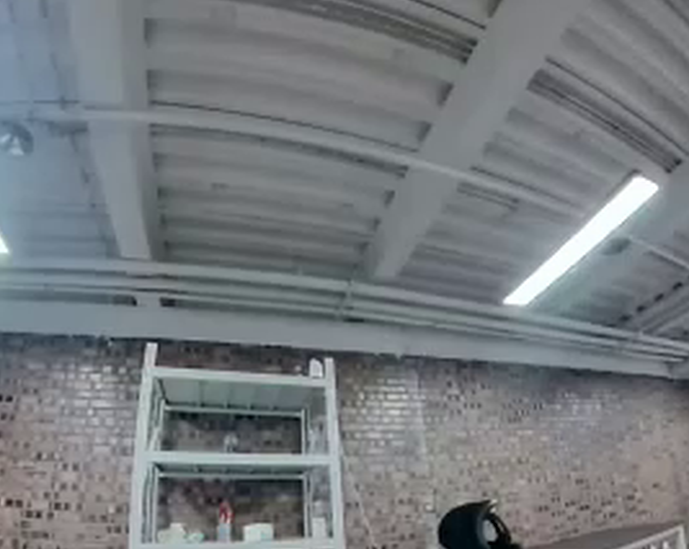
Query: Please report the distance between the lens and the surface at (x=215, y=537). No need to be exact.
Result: 185 cm
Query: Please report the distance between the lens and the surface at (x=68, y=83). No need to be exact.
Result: 167 cm
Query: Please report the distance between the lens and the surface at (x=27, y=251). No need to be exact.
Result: 250 cm
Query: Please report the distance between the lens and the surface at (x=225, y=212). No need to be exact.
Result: 251 cm
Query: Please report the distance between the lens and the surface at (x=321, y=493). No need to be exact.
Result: 214 cm
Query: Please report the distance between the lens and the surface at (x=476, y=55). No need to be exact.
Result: 170 cm
